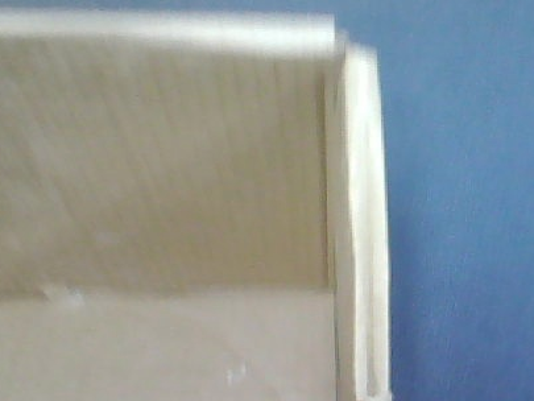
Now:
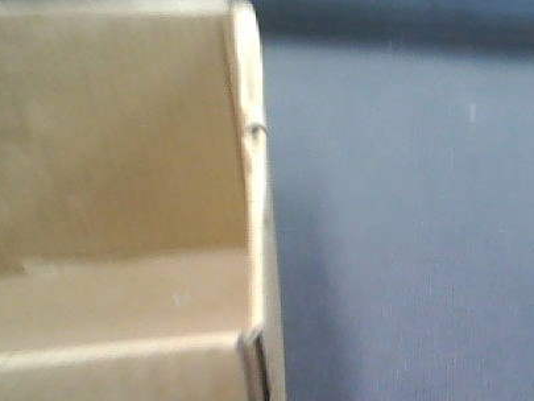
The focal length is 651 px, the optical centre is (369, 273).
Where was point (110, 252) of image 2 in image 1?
[148, 285]
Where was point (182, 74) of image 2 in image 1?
[256, 124]
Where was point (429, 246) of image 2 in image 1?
out of view
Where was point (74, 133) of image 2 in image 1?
[101, 176]
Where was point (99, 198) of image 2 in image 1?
[135, 238]
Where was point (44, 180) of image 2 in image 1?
[62, 217]
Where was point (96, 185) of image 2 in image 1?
[132, 226]
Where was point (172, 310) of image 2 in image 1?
[221, 385]
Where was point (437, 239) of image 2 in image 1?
out of view
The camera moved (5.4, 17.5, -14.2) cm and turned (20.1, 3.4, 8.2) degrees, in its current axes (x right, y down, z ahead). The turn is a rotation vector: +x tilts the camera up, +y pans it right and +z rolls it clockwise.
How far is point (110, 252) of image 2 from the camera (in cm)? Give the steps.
Same point in image 1: (148, 285)
Lens distortion: small
With the camera's turn undone = (148, 285) rotated by (-20.1, -3.4, -8.2) degrees = (105, 567)
Shift in y = 567 − 252 = 315 px
Pixels from centre = 567 − 273 = 294 px
Depth = (focal length × move down − pixels from centre × move ahead) / shift = (651 × 17.5 − 294 × (-14.2)) / 315 = (11392.5 − (-4174.8)) / 315 = 15567.3 / 315 = 49.4 cm
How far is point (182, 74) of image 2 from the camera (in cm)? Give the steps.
Same point in image 1: (256, 124)
Lens distortion: small
With the camera's turn undone = (256, 124) rotated by (-20.1, -3.4, -8.2) degrees = (214, 375)
Shift in y = 375 − 74 = 301 px
Pixels from centre = 375 − 273 = 102 px
Depth = (focal length × move down − pixels from centre × move ahead) / shift = (651 × 17.5 − 102 × (-14.2)) / 301 = (11392.5 − (-1448.4)) / 301 = 12840.9 / 301 = 42.7 cm
